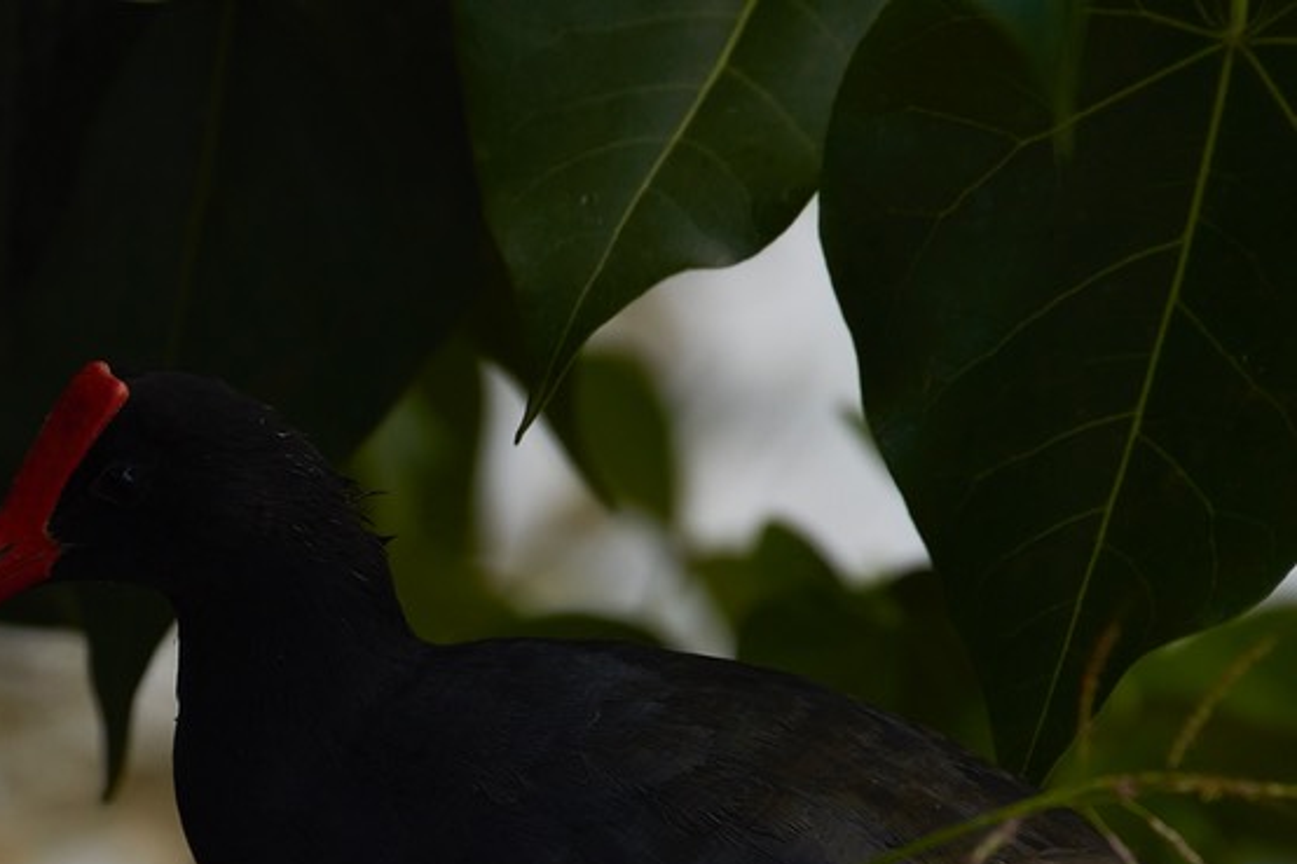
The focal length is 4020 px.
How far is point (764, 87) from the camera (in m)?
0.536
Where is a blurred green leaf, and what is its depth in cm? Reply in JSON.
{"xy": [619, 432], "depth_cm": 82.7}
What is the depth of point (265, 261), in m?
0.606
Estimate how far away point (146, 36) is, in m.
0.612
